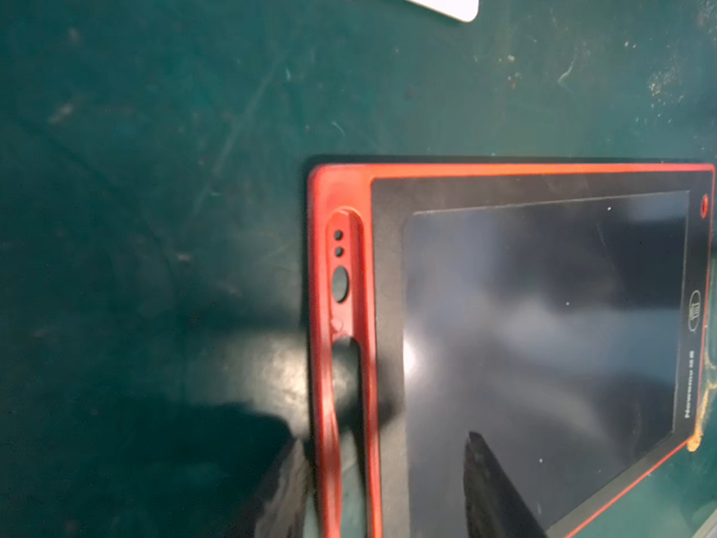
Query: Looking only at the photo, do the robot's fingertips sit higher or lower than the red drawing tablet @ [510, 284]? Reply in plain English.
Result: The robot's fingertips are lower in the photo.
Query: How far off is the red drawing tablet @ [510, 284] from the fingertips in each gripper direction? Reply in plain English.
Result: 0.041 metres to the right, 0.014 metres up and 0.041 metres forward to get there.
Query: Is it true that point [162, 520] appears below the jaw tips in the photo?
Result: Yes.
